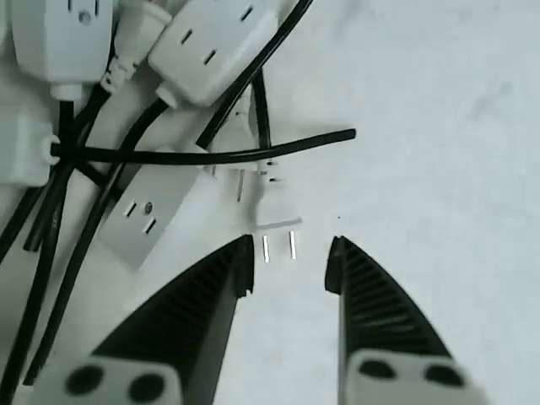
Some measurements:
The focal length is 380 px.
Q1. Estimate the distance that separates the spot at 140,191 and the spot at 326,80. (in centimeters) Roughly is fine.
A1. I'd say 10 centimeters.

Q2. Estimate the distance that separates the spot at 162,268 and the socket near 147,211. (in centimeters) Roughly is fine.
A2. I'd say 4 centimeters.

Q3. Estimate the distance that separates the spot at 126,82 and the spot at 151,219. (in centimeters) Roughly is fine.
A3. I'd say 6 centimeters.

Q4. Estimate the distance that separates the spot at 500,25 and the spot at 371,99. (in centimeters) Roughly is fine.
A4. I'd say 7 centimeters.

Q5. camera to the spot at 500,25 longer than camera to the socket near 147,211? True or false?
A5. True

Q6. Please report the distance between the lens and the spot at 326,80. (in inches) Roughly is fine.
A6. 7 inches from the camera.

